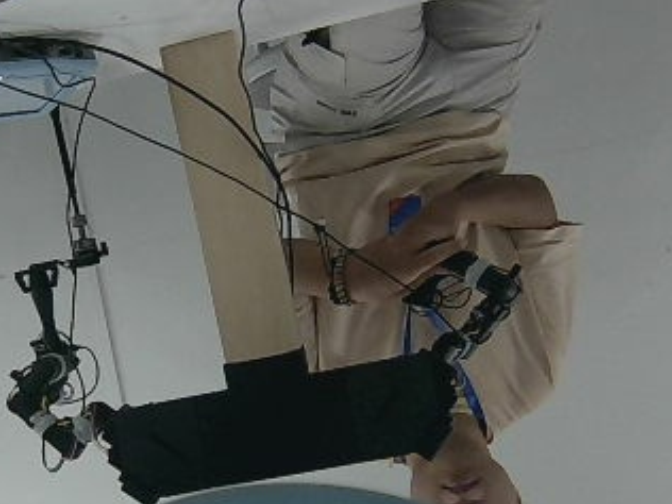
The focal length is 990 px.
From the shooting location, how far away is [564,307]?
1.69 metres

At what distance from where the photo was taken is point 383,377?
1.21 meters

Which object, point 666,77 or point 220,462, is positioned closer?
point 220,462

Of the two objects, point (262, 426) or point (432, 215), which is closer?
point (262, 426)

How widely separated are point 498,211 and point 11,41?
83.5 centimetres

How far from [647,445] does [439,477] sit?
1140 millimetres

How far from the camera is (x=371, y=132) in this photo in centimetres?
154.6

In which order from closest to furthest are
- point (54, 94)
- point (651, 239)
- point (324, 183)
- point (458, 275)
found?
point (54, 94) < point (458, 275) < point (324, 183) < point (651, 239)

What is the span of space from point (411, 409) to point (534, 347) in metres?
0.51

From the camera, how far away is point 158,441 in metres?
1.20

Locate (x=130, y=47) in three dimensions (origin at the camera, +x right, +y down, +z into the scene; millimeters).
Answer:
(-245, -243, 1187)

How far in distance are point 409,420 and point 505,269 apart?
0.51m

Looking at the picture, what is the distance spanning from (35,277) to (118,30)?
47.8cm

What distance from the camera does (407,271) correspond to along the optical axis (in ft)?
4.86

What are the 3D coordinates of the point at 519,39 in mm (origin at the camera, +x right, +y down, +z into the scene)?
(273, -317, 1576)

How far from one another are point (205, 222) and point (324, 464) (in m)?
0.33

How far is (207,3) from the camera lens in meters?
1.10

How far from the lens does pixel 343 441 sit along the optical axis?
3.936 ft

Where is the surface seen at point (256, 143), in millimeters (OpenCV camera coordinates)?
(-98, -132, 1223)

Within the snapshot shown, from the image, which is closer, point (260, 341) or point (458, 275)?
point (260, 341)

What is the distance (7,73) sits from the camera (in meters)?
1.05

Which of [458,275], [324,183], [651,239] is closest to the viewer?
[458,275]

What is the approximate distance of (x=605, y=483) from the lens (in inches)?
97.08
